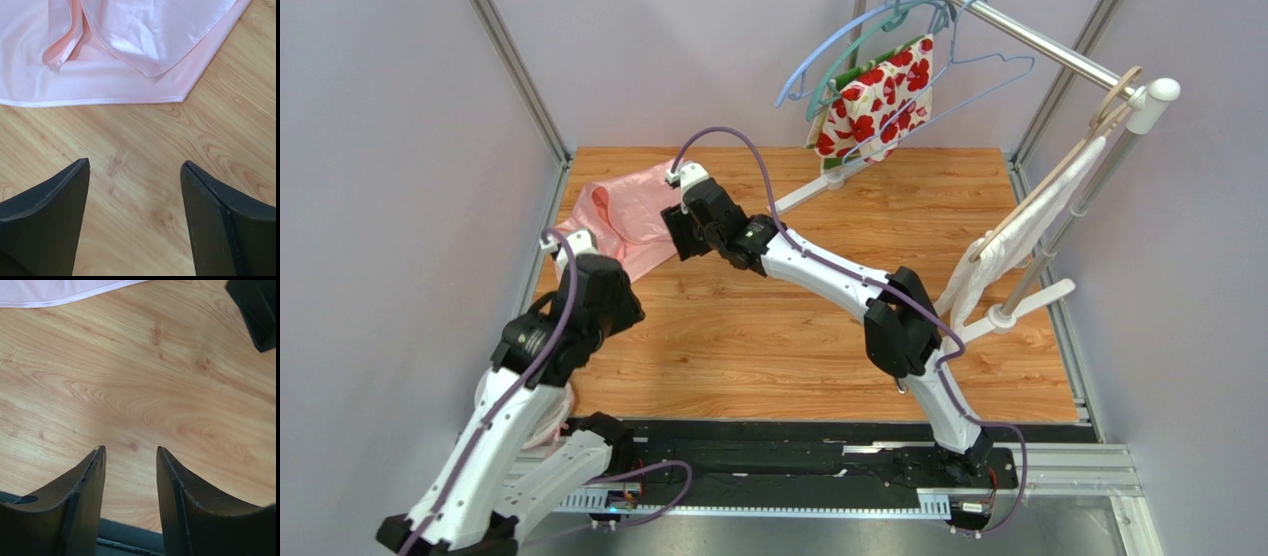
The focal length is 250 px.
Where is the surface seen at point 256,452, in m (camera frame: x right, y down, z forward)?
(0.201, 0.060, 0.425)

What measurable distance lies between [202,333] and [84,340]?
0.601 ft

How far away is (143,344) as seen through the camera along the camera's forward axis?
0.369m

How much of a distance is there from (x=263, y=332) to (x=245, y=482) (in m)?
0.301

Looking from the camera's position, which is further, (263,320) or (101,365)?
(101,365)

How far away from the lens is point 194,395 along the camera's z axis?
1.288 ft

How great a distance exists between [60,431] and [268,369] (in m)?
0.353

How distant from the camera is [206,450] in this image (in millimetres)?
403

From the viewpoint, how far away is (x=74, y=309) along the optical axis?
0.343 m

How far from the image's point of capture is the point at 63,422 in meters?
0.347

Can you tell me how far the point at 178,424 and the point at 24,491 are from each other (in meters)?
0.245

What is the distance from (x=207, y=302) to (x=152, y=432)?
0.221 metres

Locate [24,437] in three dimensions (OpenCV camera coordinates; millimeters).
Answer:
(-156, 27, 335)

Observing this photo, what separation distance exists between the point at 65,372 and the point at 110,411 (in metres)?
0.083

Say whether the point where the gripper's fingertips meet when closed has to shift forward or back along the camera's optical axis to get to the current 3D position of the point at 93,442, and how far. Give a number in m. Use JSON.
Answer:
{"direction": "forward", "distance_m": 0.209}

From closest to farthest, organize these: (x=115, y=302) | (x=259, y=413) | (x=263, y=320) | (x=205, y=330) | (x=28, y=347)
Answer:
(x=263, y=320) < (x=28, y=347) < (x=115, y=302) < (x=205, y=330) < (x=259, y=413)

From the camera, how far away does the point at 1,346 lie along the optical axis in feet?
1.060

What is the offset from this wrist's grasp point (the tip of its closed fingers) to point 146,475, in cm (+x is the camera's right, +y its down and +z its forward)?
(1.7, 6.7, 23.1)

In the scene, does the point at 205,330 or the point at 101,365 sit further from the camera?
the point at 205,330

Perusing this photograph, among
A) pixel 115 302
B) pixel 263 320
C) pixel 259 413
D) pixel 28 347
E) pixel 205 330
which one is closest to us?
pixel 263 320

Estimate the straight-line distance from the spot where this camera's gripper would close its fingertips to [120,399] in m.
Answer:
0.222

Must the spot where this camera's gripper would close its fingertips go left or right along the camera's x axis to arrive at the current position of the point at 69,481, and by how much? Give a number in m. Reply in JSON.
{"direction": "left", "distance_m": 0.021}

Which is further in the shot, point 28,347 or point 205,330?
point 205,330

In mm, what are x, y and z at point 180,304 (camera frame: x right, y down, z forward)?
(65, -172, 380)

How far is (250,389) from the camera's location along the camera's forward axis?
41.7 cm

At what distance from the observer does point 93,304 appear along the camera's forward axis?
349mm

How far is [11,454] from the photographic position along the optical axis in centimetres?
33.2
